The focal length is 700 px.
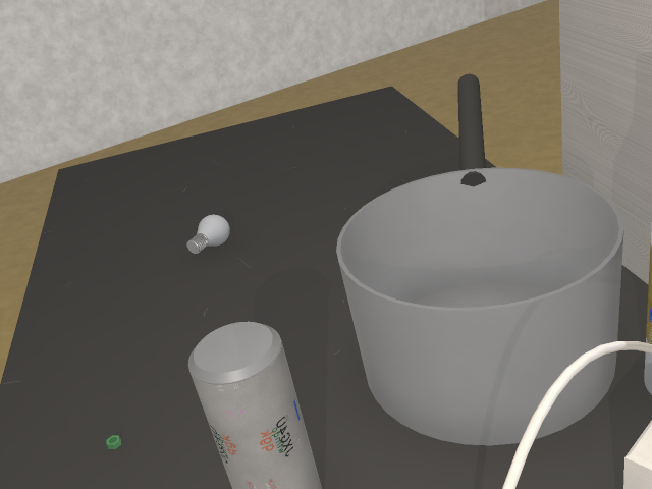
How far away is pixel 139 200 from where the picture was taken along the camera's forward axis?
95.6 centimetres

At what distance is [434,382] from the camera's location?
1.488 feet

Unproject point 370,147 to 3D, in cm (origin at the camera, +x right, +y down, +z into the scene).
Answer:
(6.2, -13.5, 97.0)

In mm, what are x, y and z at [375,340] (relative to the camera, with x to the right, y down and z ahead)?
(34, 65, 475)

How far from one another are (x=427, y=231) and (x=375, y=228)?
0.186ft

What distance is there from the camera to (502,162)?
2.815 m

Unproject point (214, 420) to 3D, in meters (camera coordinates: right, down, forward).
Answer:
(-0.062, 0.098, 0.393)

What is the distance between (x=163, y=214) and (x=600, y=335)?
60.1 centimetres

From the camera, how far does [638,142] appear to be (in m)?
1.093

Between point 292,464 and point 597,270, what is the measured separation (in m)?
0.217

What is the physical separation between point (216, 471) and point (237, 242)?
1.109 feet

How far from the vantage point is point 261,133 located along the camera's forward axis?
109.9 centimetres

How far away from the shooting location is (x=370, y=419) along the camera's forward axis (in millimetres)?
513

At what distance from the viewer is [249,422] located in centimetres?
38.7

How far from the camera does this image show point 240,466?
40.5cm

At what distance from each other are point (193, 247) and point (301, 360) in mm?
235

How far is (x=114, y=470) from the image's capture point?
51.9 centimetres
